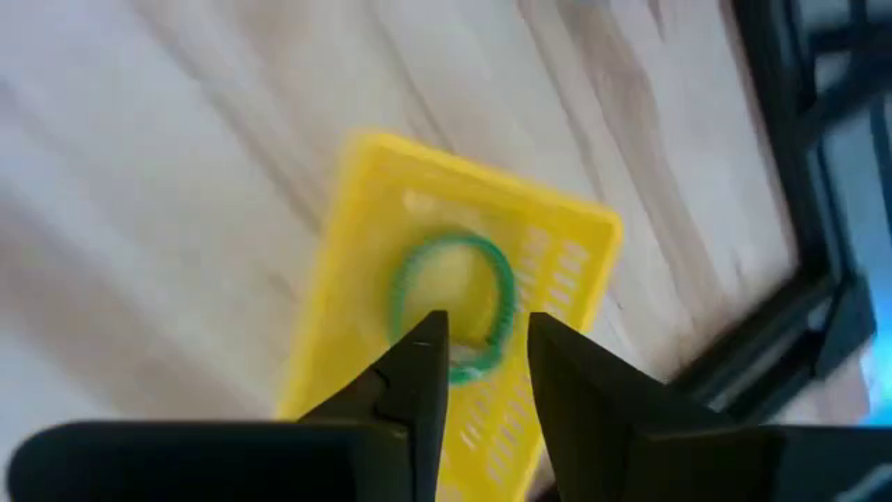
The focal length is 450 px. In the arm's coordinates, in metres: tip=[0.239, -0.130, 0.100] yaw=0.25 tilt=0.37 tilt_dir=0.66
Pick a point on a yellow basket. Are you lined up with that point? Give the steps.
Yellow basket: at (416, 190)
Spot straight below the gripper: (391, 246)
Error right in the picture ≈ 0.011 m
Error up in the picture ≈ 0.026 m
Picture right, in the arm's axes = (cos(yaw), sin(yaw)) = (cos(0.25), sin(0.25)) = (0.969, 0.247)
Picture up, in the arm's axes = (-sin(yaw), cos(yaw)) = (-0.247, 0.969)
Move = error right · picture right + error up · picture up = 0.011 · (0.969, 0.247) + 0.026 · (-0.247, 0.969) = (0.004, 0.028) m
New position = tip + move = (0.239, -0.130) + (0.004, 0.028) = (0.243, -0.102) m
Length of the move = √(0.004² + 0.028²) = 0.028 m
Lined up (within 0.02 m)? 0.028 ≥ 0.02, so no
